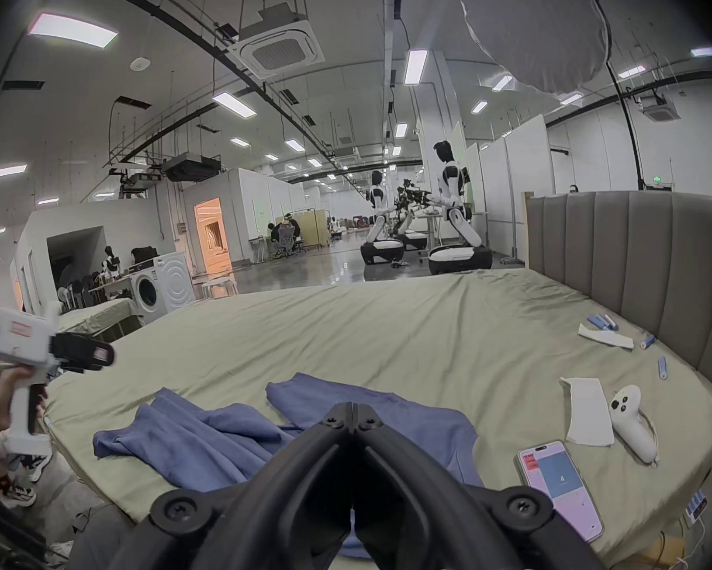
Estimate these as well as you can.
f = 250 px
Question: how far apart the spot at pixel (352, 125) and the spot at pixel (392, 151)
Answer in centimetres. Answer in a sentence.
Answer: In the real scene, the spot at pixel (352, 125) and the spot at pixel (392, 151) are separated by 162.8 cm, point to point.

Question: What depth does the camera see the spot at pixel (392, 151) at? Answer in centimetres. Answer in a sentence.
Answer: From where the picture was taken, the spot at pixel (392, 151) is about 726.9 cm away.

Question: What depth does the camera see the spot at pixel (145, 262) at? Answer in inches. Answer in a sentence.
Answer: Relative to the camera, the spot at pixel (145, 262) sits at a depth of 86.3 in.

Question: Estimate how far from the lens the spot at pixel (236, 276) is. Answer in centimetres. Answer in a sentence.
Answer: In camera coordinates, the spot at pixel (236, 276) has a depth of 578.7 cm.

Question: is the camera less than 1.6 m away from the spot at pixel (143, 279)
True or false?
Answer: false

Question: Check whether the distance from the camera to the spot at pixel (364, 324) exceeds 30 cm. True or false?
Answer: true

